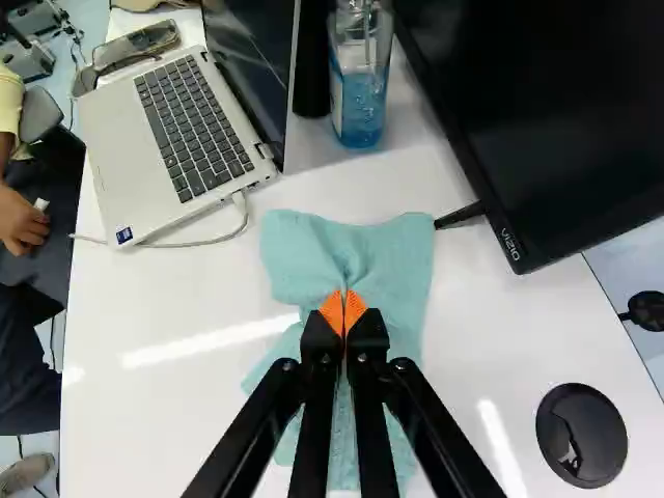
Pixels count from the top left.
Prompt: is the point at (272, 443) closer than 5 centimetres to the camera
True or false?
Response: false

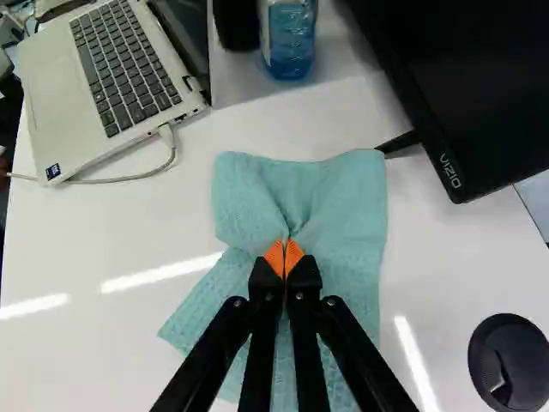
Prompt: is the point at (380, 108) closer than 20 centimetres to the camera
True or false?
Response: false

